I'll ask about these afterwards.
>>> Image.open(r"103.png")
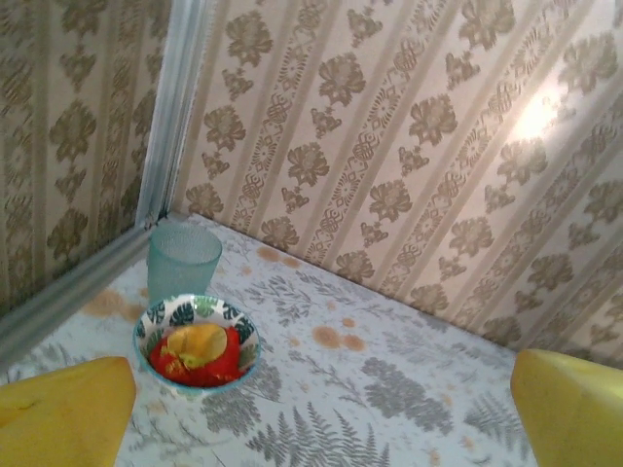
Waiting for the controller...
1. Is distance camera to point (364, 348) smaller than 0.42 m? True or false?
False.
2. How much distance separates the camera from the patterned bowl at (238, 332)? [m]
0.416
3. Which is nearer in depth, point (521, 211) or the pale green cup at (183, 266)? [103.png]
pale green cup at (183, 266)
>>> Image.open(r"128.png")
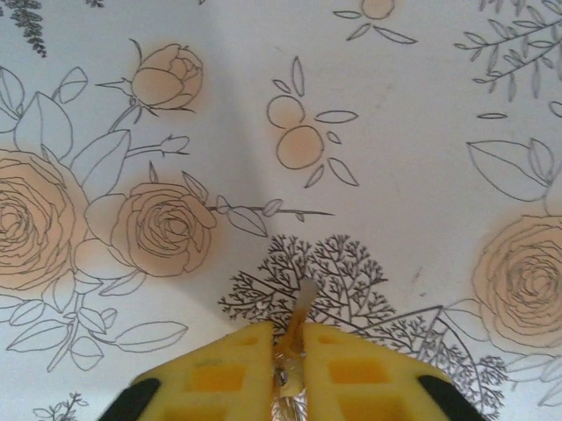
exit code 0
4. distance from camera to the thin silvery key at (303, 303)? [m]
0.095
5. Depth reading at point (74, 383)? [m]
0.096
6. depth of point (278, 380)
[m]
0.096
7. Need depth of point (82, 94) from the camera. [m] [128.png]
0.090
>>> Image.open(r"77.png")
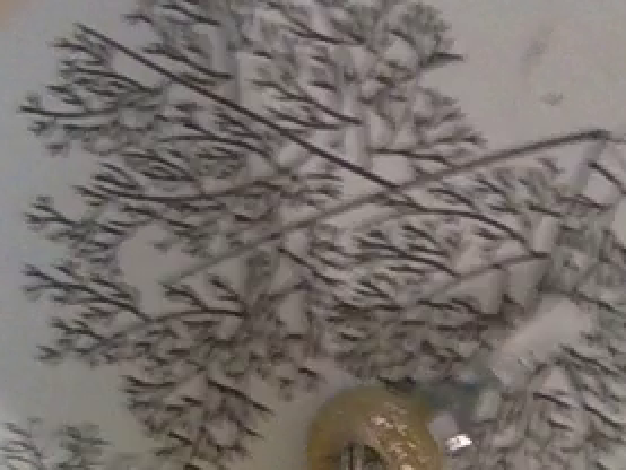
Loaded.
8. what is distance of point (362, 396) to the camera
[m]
0.095
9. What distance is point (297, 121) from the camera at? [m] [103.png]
0.571
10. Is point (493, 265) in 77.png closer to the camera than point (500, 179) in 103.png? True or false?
True.
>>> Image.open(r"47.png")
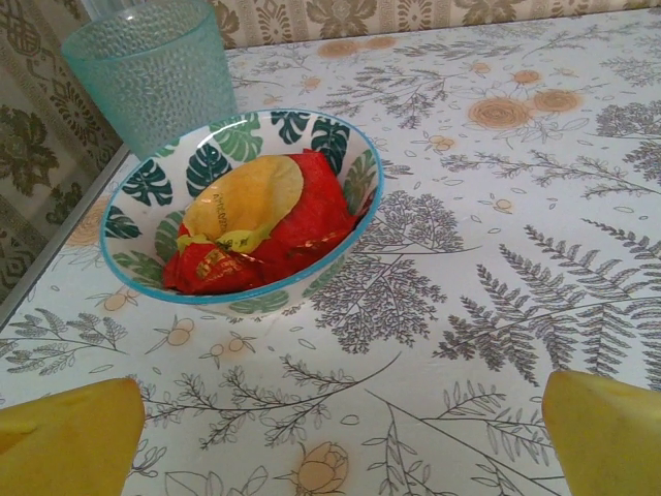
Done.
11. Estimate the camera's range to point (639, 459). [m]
0.066
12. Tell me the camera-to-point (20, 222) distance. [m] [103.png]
0.395
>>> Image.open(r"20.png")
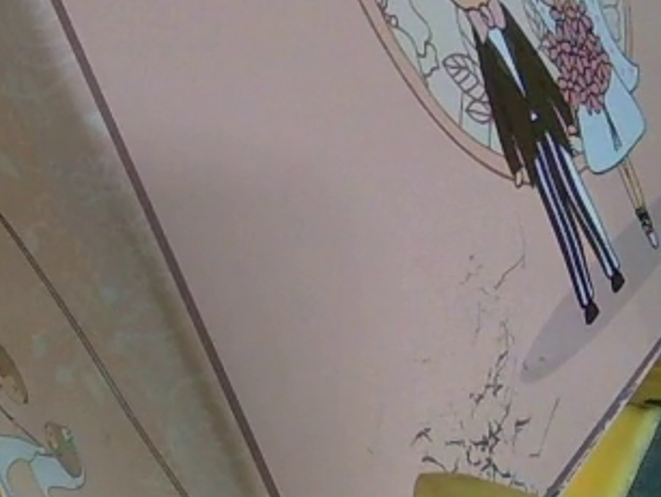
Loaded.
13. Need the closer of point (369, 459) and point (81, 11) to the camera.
point (81, 11)
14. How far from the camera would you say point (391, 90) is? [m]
0.145
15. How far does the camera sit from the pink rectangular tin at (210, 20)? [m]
0.118
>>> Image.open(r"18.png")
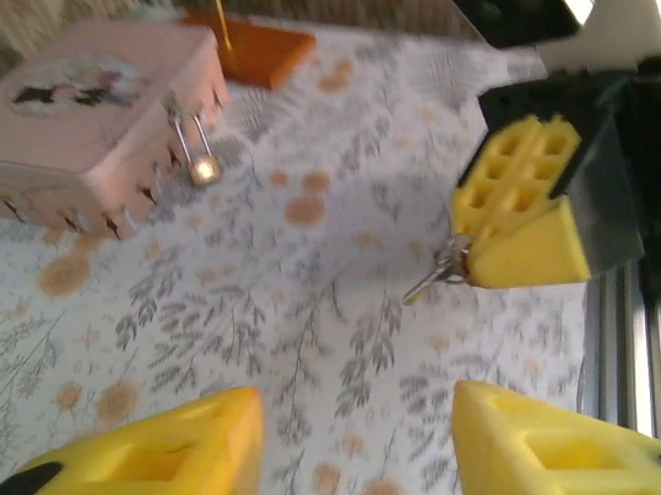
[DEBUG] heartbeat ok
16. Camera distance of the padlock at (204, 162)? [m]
0.481
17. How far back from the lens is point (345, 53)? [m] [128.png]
0.090
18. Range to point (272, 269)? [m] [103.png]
0.603
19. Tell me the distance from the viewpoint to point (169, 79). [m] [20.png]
0.111
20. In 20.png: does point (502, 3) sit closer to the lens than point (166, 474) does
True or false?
False.
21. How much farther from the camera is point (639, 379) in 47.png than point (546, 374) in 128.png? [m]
0.054
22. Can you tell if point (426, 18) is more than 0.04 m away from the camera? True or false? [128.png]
True.
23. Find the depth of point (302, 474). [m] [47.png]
0.146
